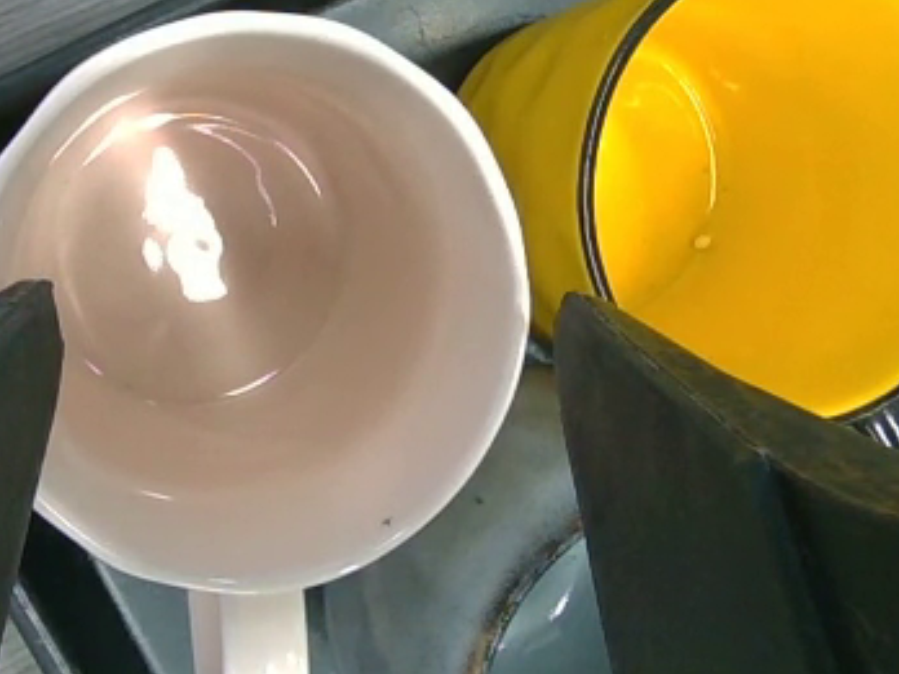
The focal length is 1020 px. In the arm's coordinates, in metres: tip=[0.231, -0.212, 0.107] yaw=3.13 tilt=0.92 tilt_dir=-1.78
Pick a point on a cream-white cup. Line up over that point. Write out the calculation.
Cream-white cup: at (262, 213)
Spot straight below the gripper: (214, 271)
Gap right in the picture ≈ 0.011 m
Gap up in the picture ≈ 0.013 m
Picture right, in the arm's axes = (cos(yaw), sin(yaw)) = (cos(3.13), sin(3.13)) = (-1.000, 0.012)
Picture up, in the arm's axes = (-sin(yaw), cos(yaw)) = (-0.012, -1.000)
Move = gap right * picture right + gap up * picture up = 0.011 * (-1.000, 0.012) + 0.013 * (-0.012, -1.000) = (-0.011, -0.013) m
Goal = tip + move = (0.231, -0.212) + (-0.011, -0.013) = (0.220, -0.225) m
Length of the move = sqrt((-0.011)^2 + (-0.013)^2) = 0.017 m
Lined up before the move (within 0.02 m)? 0.017 < 0.02, so yes
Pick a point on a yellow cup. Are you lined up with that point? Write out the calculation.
Yellow cup: at (745, 143)
Spot straight below the gripper: (214, 271)
Gap right in the picture ≈ 0.129 m
Gap up in the picture ≈ 0.031 m
Picture right, in the arm's axes = (cos(yaw), sin(yaw)) = (cos(3.13), sin(3.13)) = (-1.000, 0.012)
Picture up, in the arm's axes = (-sin(yaw), cos(yaw)) = (-0.012, -1.000)
Move = gap right * picture right + gap up * picture up = 0.129 * (-1.000, 0.012) + 0.031 * (-0.012, -1.000) = (-0.129, -0.029) m
Goal = tip + move = (0.231, -0.212) + (-0.129, -0.029) = (0.102, -0.241) m
Length of the move = sqrt((-0.129)^2 + (-0.029)^2) = 0.132 m
Lined up (within 0.02 m)? 0.132 >= 0.02, so no
